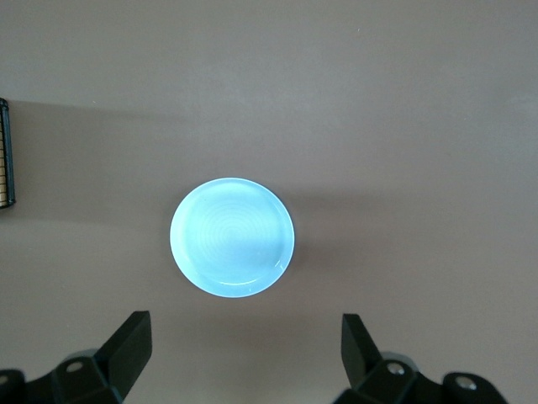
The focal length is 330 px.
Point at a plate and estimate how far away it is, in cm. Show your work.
Location: (232, 237)
Edges: (170, 237), (293, 237)
Apparent size = 293 − 170 = 123 px
Physical size ≈ 18.5 cm
Depth = focal length × physical size / apparent size = 330 × 18.5 / 123 = 49.6 cm
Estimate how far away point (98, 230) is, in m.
0.501
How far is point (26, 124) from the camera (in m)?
0.473
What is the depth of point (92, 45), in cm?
45.3
